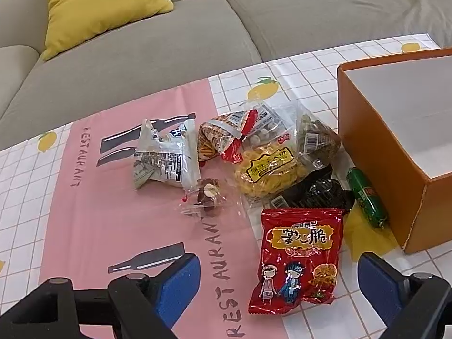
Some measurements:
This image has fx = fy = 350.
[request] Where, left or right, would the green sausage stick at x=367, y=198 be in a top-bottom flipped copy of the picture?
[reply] Right.
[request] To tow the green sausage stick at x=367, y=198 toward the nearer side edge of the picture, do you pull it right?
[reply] Yes.
